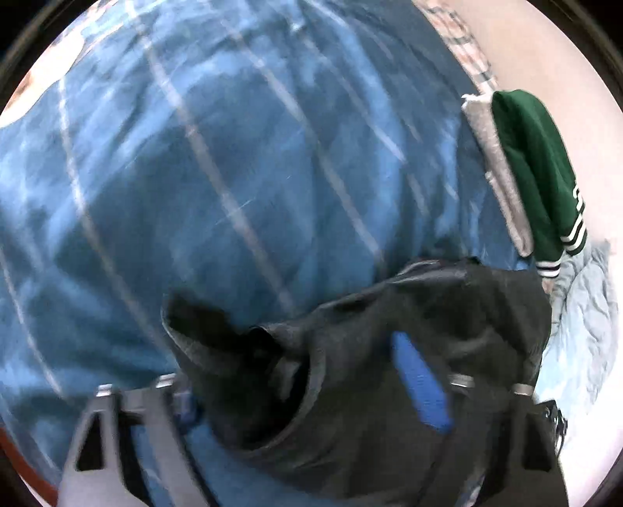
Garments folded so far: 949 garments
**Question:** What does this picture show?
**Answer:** A gripper is positioned over a crumpled black leather-like item lying on a blue fabric with pale stripes.

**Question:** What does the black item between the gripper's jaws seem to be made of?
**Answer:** Leather or a leather-like material

**Question:** If I'm looking through this camera, how far away is the spot at pixel 425,251, in cm?
**Answer:** The spot at pixel 425,251 sits about 20.7cm away.

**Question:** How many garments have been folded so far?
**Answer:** So far, 949 garments have been folded.

**Question:** Looking at this photo, is the spot at pixel 423,92 farther from the camera than the blue striped bedspread at 234,176? True or false?
**Answer:** True.

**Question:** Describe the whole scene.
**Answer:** A wrist or hand-held camera looks down on a blue cloth with pale lines, with grey gripper jaws at the bottom on either side of a crumpled black item that has a bright blue patch. At the right are a green fabric item with white stripes, a grey piece of fabric and some pale blue cloth. A bit of plaid fabric shows near the top right, next to a pale surface.

